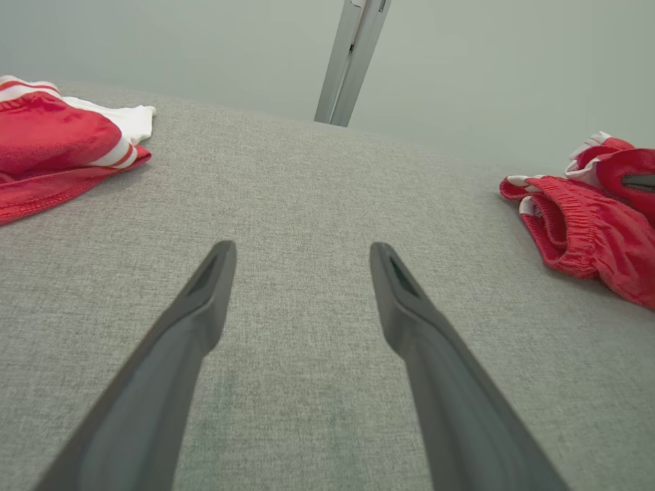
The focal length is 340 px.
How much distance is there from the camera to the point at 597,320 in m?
0.24

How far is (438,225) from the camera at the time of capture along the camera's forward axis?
271mm

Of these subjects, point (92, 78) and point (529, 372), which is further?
point (92, 78)

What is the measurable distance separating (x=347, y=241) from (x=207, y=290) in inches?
5.96

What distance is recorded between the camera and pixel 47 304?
0.454 ft

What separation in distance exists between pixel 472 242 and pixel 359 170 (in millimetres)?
112

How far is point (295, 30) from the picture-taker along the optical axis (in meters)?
0.57

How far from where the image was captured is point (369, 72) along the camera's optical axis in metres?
0.65

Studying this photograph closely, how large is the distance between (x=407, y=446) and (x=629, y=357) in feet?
0.59

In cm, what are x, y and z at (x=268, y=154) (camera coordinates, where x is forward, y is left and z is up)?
(28.3, 5.1, 8.0)

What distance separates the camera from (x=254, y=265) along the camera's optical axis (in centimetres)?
18.8

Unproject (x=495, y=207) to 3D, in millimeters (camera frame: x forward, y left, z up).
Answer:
(322, -154, 35)

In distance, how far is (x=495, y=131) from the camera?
0.79 metres

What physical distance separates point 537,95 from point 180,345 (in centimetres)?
89.6

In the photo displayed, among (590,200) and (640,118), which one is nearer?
(590,200)

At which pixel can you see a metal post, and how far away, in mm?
(355, 63), 631 mm

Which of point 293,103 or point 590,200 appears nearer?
point 590,200

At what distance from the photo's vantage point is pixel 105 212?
184 millimetres
